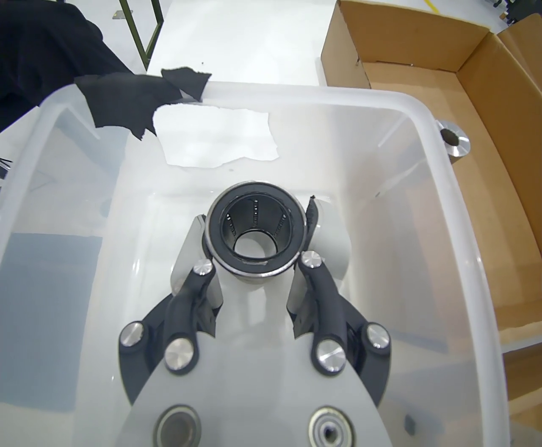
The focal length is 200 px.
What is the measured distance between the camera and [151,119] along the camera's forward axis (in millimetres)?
109

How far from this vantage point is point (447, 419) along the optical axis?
6.9cm

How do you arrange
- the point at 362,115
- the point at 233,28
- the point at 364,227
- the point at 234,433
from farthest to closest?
the point at 233,28 > the point at 364,227 > the point at 362,115 > the point at 234,433

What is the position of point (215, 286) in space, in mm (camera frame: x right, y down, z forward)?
(-21, 31, 87)

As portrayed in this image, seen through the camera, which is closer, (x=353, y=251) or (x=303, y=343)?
(x=303, y=343)

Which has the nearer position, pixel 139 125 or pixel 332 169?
pixel 139 125

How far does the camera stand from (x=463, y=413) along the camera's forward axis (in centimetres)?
6.4

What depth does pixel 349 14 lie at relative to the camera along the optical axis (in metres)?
0.206

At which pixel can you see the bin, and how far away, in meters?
[424, 114], 0.096 meters

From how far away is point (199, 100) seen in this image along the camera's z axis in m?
0.098

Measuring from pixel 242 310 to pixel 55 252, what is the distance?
11.8 centimetres

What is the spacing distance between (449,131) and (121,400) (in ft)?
1.055

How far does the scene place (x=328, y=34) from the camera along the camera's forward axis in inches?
8.74

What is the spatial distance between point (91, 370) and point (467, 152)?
12.93 inches

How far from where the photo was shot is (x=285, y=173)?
0.528 feet

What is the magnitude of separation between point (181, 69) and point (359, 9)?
238 mm

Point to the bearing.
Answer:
(256, 213)

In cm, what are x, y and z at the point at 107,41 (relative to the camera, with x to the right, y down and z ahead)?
(-100.8, -112.6, 120.2)

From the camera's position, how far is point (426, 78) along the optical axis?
0.252 metres
